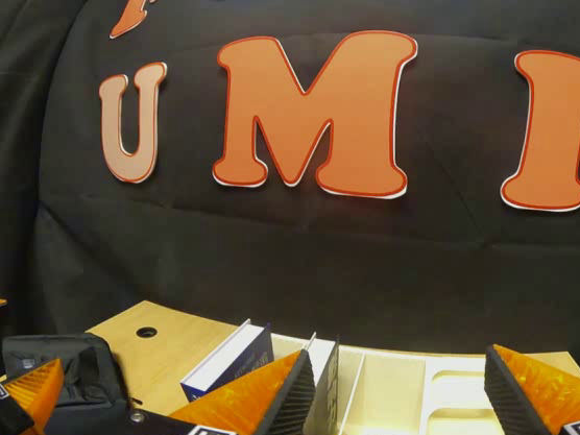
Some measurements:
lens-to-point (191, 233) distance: 71 cm
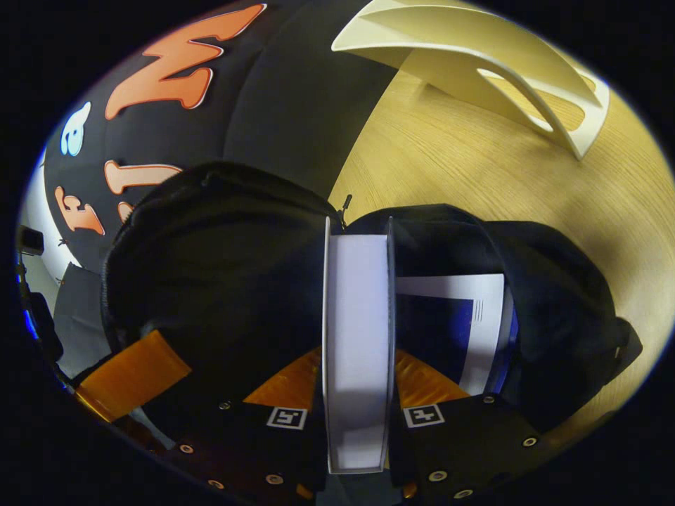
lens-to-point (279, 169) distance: 52 cm
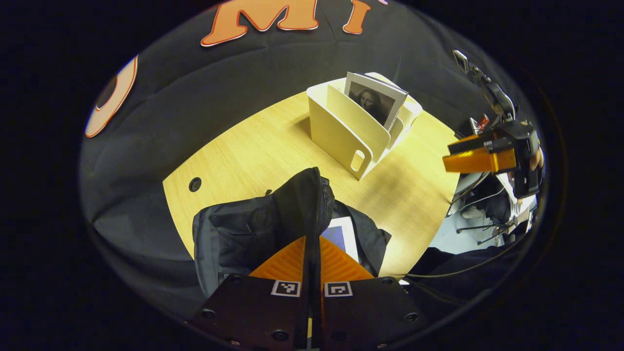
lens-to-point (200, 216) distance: 29 cm
